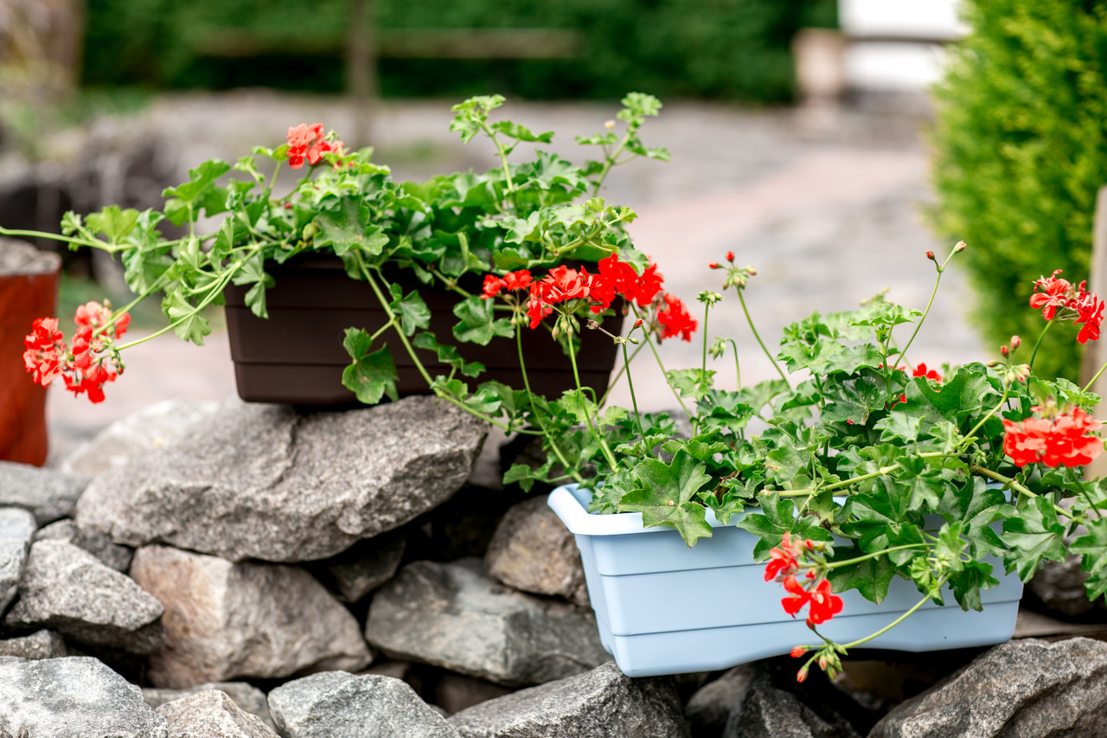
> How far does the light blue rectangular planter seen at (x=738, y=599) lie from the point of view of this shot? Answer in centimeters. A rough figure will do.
125
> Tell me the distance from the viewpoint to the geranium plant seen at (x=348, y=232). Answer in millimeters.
1306
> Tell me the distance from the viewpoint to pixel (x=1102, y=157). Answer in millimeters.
1769
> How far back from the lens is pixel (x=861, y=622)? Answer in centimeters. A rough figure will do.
125
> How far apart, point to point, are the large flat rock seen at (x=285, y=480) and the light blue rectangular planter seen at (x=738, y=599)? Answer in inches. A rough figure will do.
17
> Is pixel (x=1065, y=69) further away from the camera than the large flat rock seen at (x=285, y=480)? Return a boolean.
true
